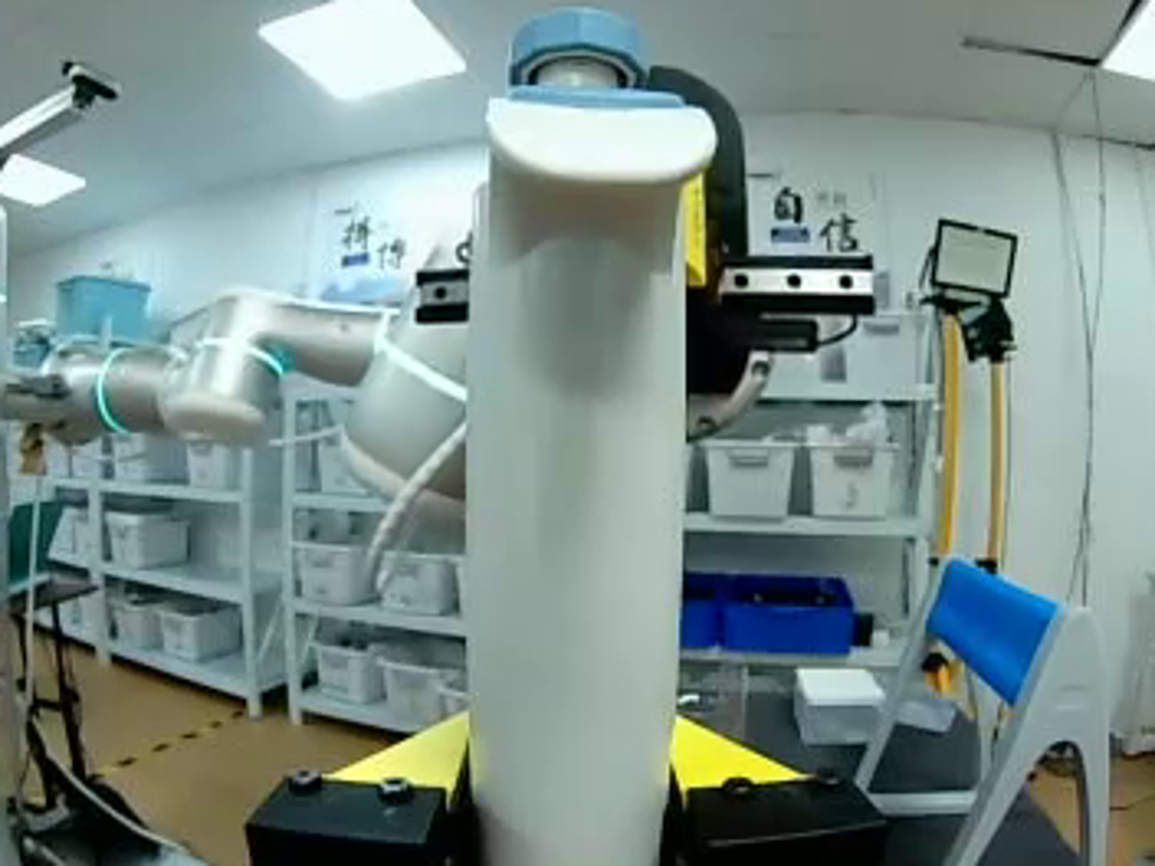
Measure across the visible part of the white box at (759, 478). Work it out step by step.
Actual size ~ 25.1 cm
Edges: (707, 478), (789, 478)
Size in the image = 789 - 707 = 82 px
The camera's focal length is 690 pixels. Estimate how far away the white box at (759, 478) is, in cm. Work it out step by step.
Distance from the camera = focal length * actual size / size in the image = 690 * 25.1 / 82 = 211.2 cm
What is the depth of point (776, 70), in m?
2.28
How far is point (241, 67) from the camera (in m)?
2.24
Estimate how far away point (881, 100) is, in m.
2.37
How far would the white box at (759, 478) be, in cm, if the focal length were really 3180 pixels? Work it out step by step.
Distance from the camera = focal length * actual size / size in the image = 3180 * 25.1 / 82 = 973.4 cm
